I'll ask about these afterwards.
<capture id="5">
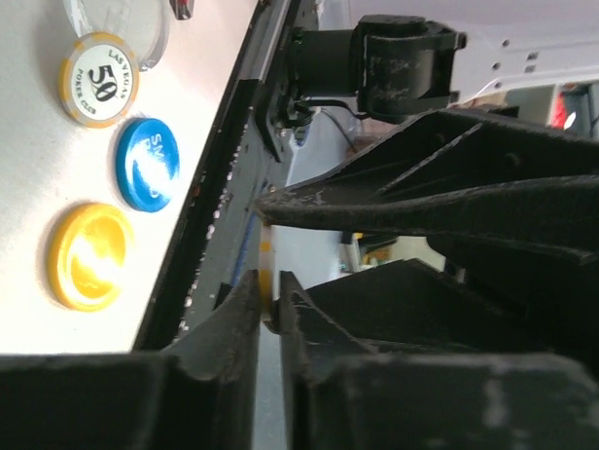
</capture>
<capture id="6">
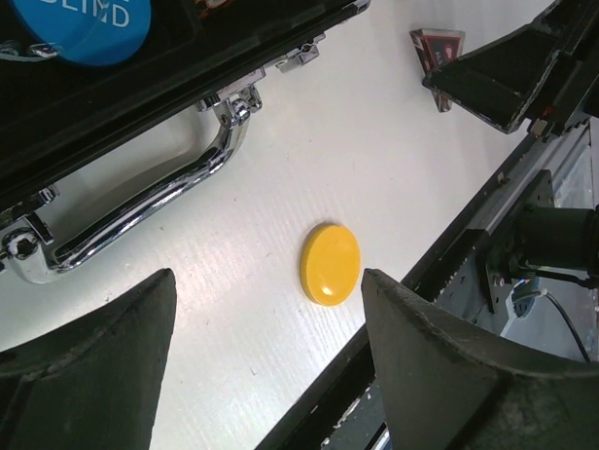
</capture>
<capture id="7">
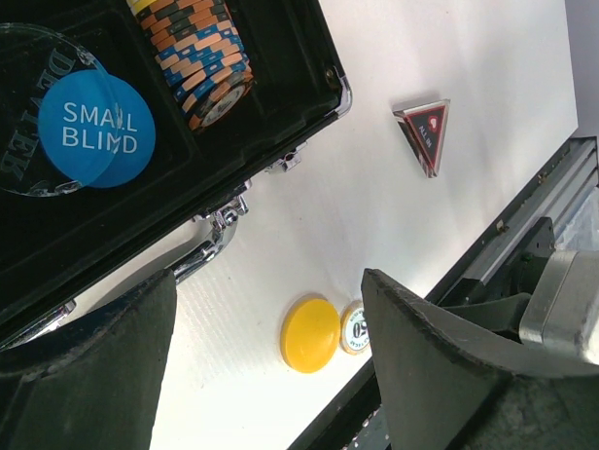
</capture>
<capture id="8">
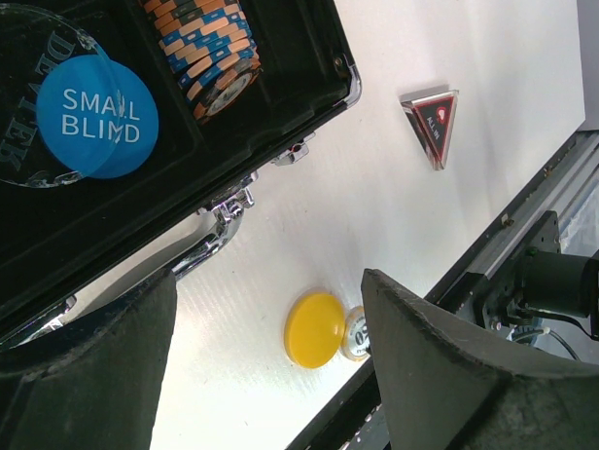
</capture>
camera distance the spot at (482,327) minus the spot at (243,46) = 25.7 cm
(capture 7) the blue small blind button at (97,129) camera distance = 17.0 cm
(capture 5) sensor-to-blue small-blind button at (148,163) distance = 21.4 cm
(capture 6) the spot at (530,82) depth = 26.7 cm
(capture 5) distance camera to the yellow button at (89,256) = 18.0 cm
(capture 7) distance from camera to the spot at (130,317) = 9.8 cm
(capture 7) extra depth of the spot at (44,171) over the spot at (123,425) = 6.5 cm
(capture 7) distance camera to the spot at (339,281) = 29.9 cm
